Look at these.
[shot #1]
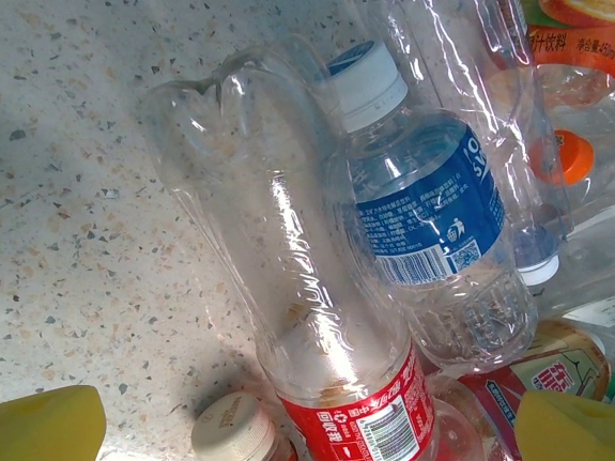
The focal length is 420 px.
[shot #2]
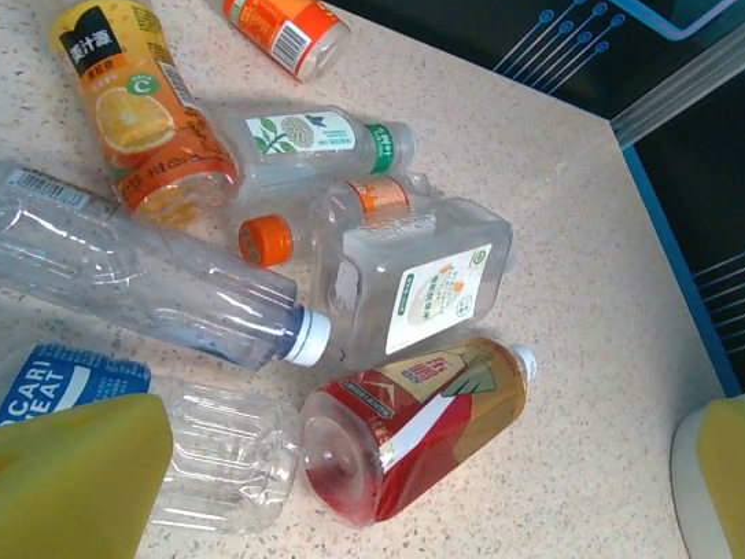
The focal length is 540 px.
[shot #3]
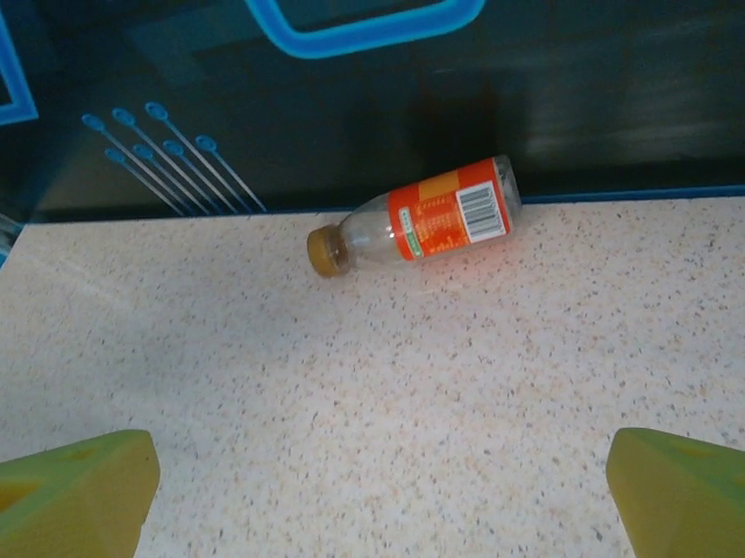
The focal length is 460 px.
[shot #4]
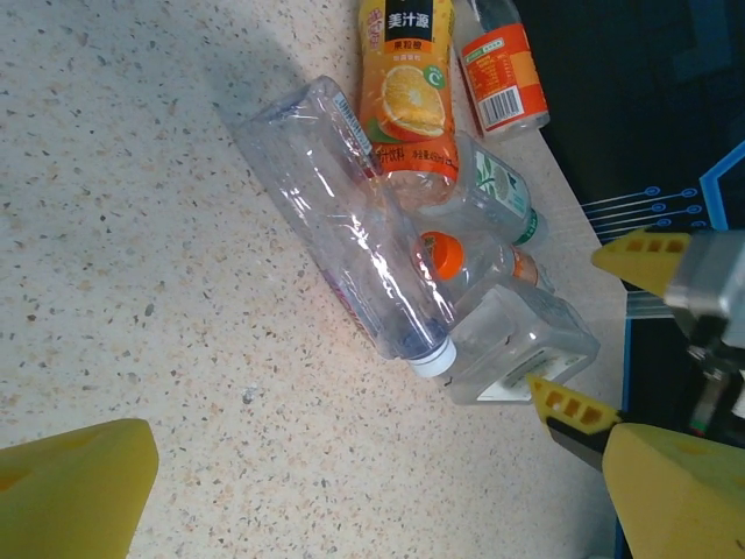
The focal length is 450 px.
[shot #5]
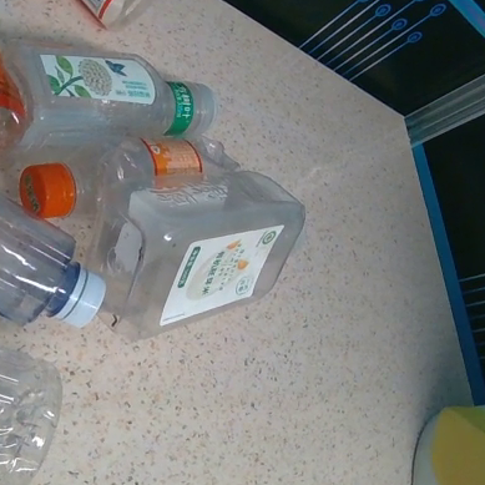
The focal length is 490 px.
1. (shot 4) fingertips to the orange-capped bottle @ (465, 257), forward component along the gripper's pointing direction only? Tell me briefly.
21.0cm.
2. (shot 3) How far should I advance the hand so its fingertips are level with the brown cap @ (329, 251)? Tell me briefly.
The brown cap @ (329, 251): 24.9cm.
